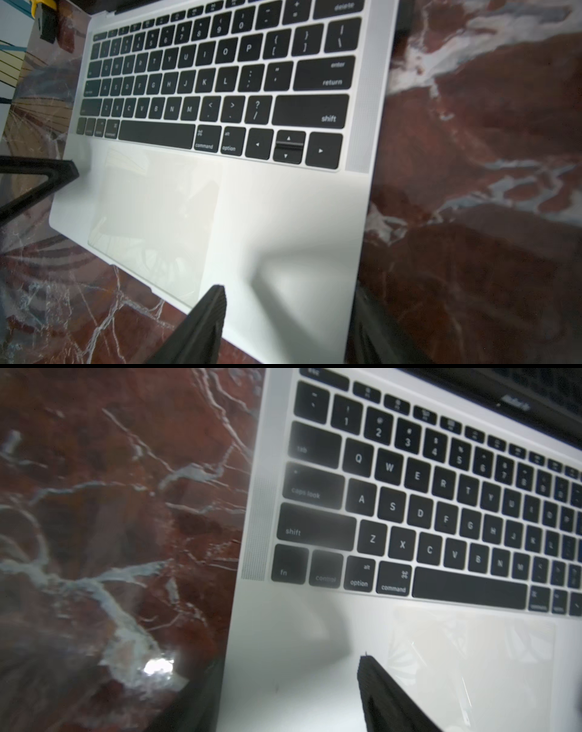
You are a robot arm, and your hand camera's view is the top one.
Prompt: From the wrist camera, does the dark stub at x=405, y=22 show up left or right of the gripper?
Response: right

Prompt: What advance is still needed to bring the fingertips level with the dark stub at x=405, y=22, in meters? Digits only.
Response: 0.050

